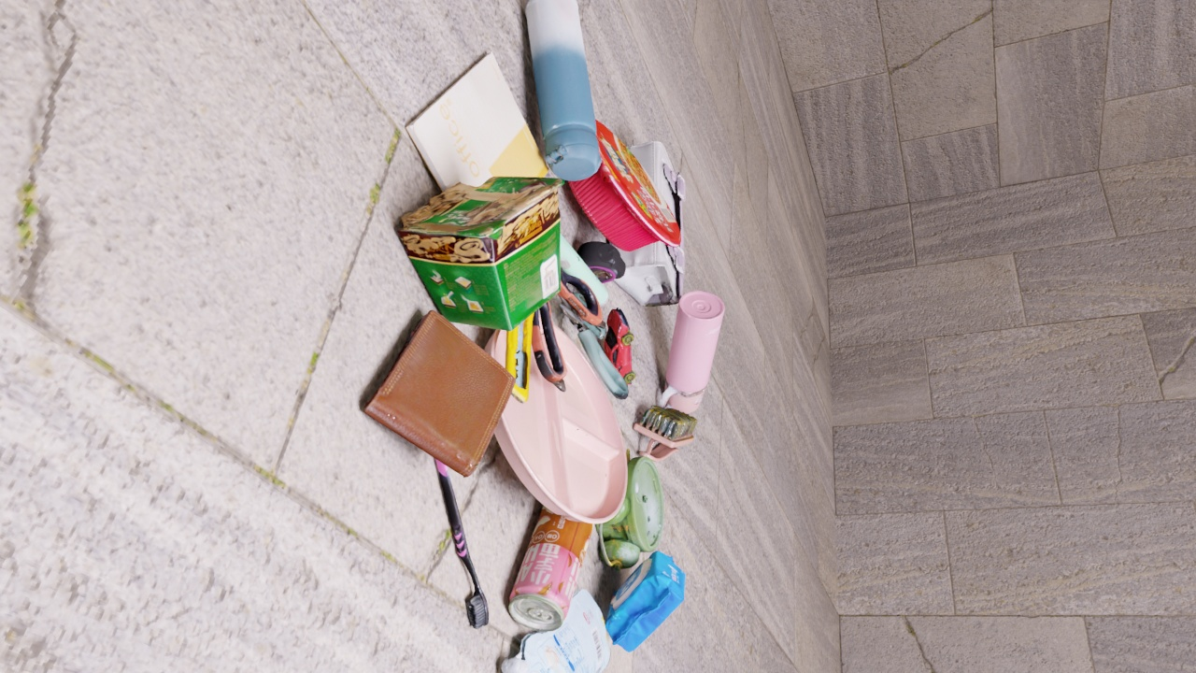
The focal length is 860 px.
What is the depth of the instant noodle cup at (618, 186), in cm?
108.4
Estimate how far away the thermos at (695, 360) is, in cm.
126.2
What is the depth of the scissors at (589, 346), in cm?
99.8
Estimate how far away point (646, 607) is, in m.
0.977
